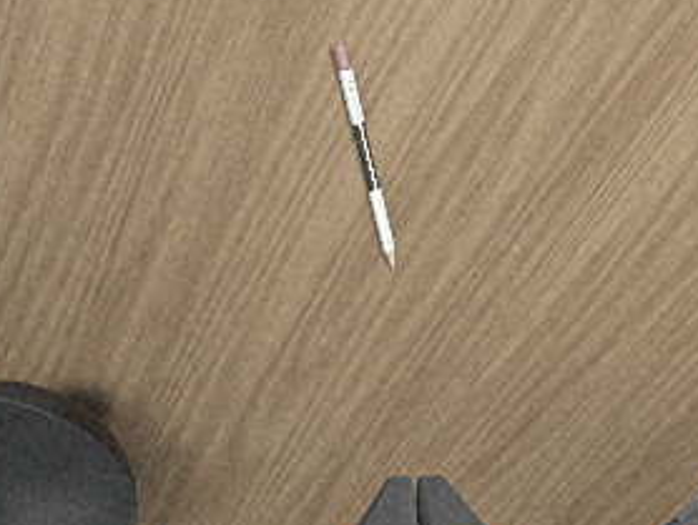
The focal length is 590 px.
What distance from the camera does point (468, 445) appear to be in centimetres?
44.1

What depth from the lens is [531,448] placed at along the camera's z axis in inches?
17.45

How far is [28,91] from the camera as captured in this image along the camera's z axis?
32.5cm

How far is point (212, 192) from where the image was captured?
0.350 m

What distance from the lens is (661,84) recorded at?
32.5cm

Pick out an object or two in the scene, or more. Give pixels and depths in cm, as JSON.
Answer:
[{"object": "pencil", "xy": [365, 149], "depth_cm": 33.3}]

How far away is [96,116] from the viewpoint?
331 mm

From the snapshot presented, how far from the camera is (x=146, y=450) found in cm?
43.8

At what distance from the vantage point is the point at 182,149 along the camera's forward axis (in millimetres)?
339
